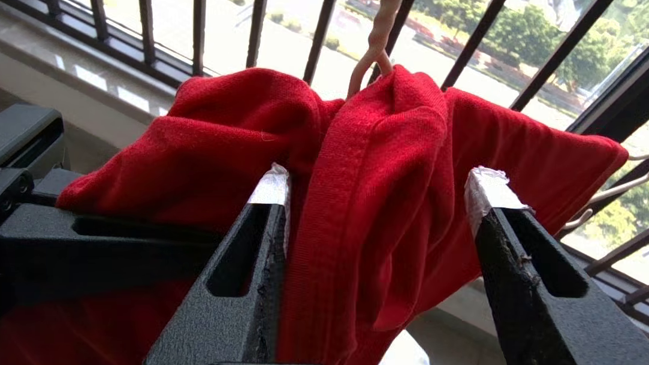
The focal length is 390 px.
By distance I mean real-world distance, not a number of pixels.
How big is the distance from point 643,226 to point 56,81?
1.42 meters

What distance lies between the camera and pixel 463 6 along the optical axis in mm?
639

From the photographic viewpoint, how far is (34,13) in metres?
0.99

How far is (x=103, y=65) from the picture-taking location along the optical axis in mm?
971

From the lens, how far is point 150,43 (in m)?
0.92

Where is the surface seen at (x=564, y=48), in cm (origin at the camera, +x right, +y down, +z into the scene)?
(40.0, -22.3, 61.8)

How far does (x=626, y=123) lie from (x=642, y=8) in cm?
19.4

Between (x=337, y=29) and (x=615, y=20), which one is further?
(x=337, y=29)

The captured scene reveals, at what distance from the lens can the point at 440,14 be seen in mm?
660

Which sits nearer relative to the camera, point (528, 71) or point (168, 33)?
point (528, 71)

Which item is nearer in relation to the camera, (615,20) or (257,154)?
(257,154)

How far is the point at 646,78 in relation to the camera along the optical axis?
591 millimetres

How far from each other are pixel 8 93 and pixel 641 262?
1753 millimetres

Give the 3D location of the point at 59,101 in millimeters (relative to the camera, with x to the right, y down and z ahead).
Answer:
(-709, -217, 1081)

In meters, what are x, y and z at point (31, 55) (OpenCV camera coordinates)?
(-0.695, -0.302, 0.964)

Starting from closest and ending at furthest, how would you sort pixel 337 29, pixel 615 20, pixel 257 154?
pixel 257 154 → pixel 615 20 → pixel 337 29

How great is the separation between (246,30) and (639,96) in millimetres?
749

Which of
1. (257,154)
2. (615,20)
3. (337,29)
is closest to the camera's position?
(257,154)

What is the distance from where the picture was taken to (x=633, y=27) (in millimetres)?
570

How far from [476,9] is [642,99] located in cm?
31.9

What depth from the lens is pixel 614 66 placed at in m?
0.62

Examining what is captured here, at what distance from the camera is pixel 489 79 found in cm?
70.4

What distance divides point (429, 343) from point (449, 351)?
58mm
